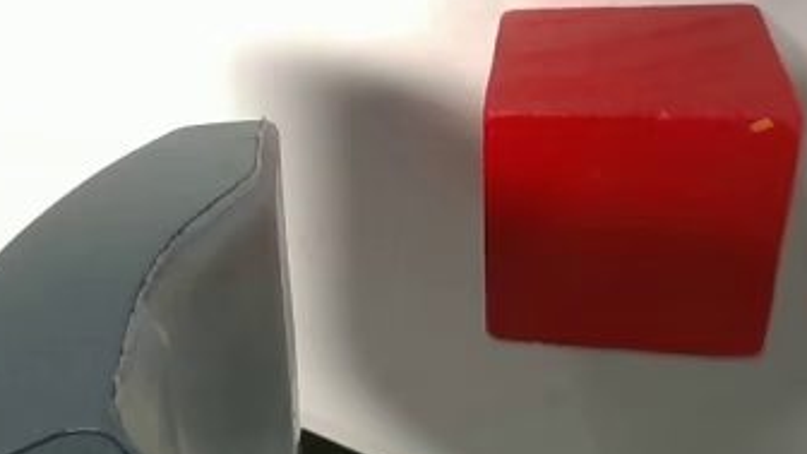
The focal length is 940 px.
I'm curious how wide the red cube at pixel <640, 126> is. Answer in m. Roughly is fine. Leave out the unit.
0.04
